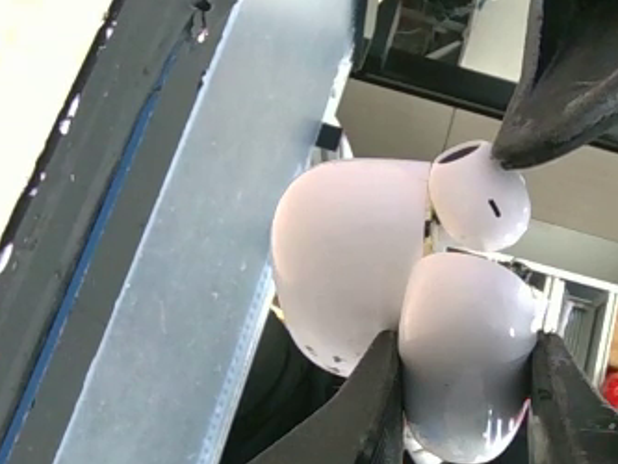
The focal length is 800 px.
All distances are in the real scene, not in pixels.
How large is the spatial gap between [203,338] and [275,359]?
16.85 inches

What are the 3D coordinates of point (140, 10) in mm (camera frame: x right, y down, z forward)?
(-74, -100, 387)

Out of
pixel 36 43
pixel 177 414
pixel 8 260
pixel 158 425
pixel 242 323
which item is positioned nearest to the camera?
pixel 36 43

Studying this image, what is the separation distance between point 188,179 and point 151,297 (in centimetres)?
7.5

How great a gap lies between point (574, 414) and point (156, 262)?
41.4 centimetres

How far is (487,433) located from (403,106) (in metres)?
4.77

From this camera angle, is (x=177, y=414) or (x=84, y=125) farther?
(x=177, y=414)

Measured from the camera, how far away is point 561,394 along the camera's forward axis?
0.358 ft

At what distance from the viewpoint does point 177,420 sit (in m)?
0.64

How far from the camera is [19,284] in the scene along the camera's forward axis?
1.151ft

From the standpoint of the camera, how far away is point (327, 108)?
0.94 meters

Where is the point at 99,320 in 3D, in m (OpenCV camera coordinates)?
(-0.102, 0.045, 0.431)

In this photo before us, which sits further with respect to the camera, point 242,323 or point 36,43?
point 242,323

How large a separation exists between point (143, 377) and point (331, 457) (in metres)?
0.46

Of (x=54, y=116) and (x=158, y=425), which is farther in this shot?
(x=158, y=425)

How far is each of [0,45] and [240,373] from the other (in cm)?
59.0

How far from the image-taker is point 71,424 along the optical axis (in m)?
0.43

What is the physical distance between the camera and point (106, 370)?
466 mm

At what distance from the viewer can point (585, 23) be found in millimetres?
160

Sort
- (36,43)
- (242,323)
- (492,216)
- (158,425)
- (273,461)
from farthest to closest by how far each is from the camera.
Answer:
1. (242,323)
2. (158,425)
3. (36,43)
4. (492,216)
5. (273,461)

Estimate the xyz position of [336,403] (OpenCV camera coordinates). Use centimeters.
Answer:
(0.4, 2.3, 11.0)

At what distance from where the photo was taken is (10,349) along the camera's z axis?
1.168ft

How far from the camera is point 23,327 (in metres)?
0.36
